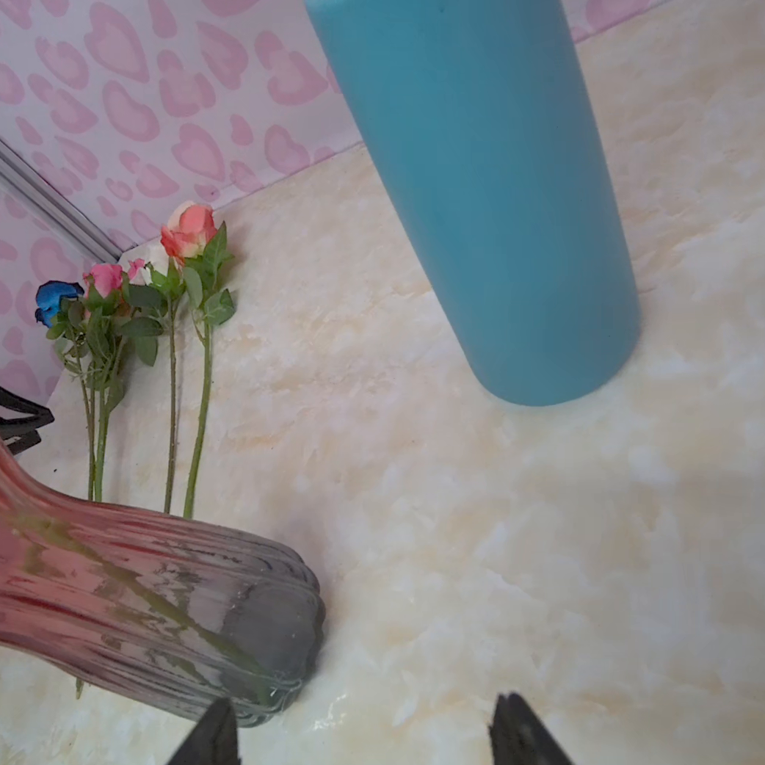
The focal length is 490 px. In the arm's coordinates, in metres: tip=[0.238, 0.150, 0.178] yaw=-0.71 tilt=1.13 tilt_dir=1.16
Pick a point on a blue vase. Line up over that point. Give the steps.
Blue vase: at (457, 75)
Where the gripper would land: (560, 755)
Offset right in the image ≈ 0.047 m, ignoring height (the point only appears left of the landing spot because of the viewpoint)
Offset up in the image ≈ 0.165 m
Image right, in the arm's axes = (cos(yaw), sin(yaw)) = (cos(-0.71), sin(-0.71)) = (0.758, -0.652)
Image up, in the arm's axes = (-sin(yaw), cos(yaw)) = (0.652, 0.758)
Move = offset right × image right + offset up × image up = 0.047 × (0.758, -0.652) + 0.165 × (0.652, 0.758) = (0.143, 0.094) m
Goal = tip + move = (0.238, 0.150) + (0.143, 0.094) = (0.381, 0.244) m
Distance to move = √(0.143² + 0.094²) = 0.171 m
Already lined up (within 0.02 m)? 0.171 ≥ 0.02, so no
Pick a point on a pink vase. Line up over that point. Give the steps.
Pink vase: at (172, 610)
Where the gripper would land: (560, 755)
Offset right in the image ≈ -0.142 m
Offset up in the image ≈ 0.057 m
Image right, in the arm's axes = (cos(yaw), sin(yaw)) = (cos(-0.71), sin(-0.71)) = (0.758, -0.652)
Image up, in the arm's axes = (-sin(yaw), cos(yaw)) = (0.652, 0.758)
Move = offset right × image right + offset up × image up = -0.142 × (0.758, -0.652) + 0.057 × (0.652, 0.758) = (-0.070, 0.136) m
Goal = tip + move = (0.238, 0.150) + (-0.070, 0.136) = (0.168, 0.286) m
Distance to move = √((-0.070)² + 0.136²) = 0.153 m
Already lined up (within 0.02 m)? 0.153 ≥ 0.02, so no
